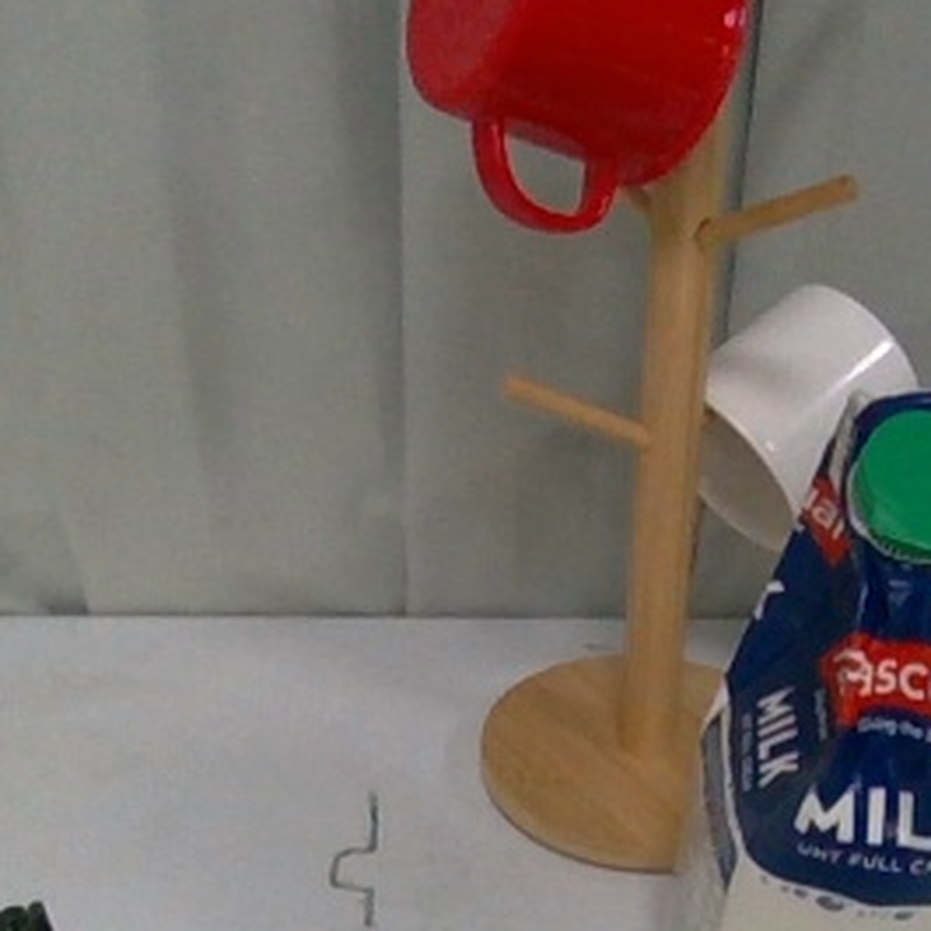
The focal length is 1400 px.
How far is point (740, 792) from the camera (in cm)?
35.1
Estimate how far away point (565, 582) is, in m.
0.63
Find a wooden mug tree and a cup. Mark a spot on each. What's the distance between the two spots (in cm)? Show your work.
Wooden mug tree: pixel (589, 743), depth ≈ 53.8 cm
Cup: pixel (572, 12), depth ≈ 35.2 cm
Difference in the image plane ≈ 20.1 cm
Depth difference = 53.8 - 35.2 = 18.6 cm
Distance = √(difference in the image plane² + depth difference²) = √(20.1² + 18.6²) = 27.4 cm
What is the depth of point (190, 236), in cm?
51.9
